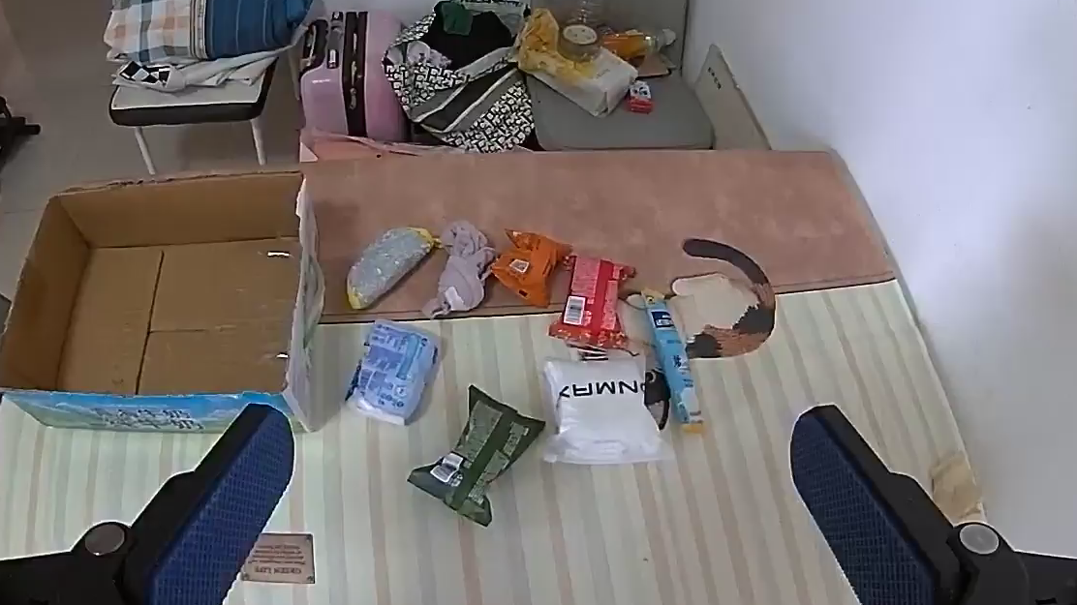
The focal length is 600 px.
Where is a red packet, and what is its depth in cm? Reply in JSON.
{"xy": [586, 321], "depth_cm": 62.6}
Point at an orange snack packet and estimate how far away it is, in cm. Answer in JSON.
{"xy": [527, 268], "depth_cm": 64.7}
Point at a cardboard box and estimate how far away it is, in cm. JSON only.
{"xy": [167, 304], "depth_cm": 58.6}
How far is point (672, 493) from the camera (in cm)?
54.8
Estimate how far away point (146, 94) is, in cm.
117.1
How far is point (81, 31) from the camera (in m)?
1.974
